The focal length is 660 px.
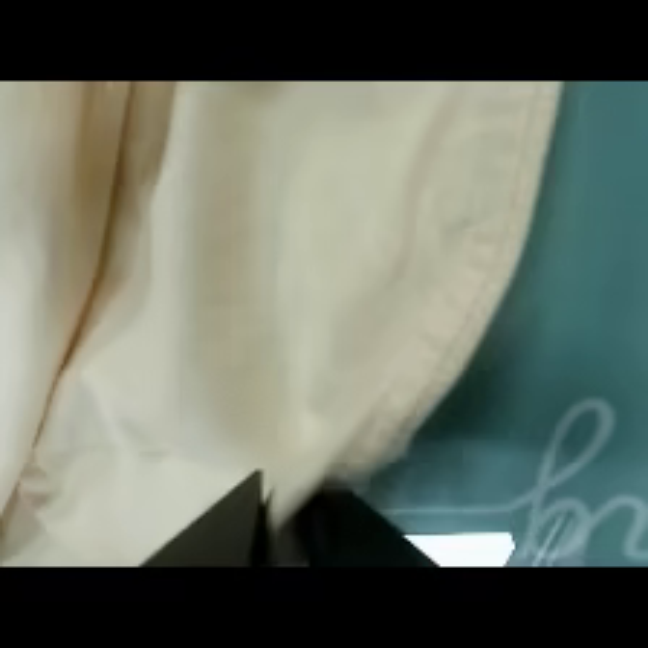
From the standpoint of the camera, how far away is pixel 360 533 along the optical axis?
14.7 centimetres
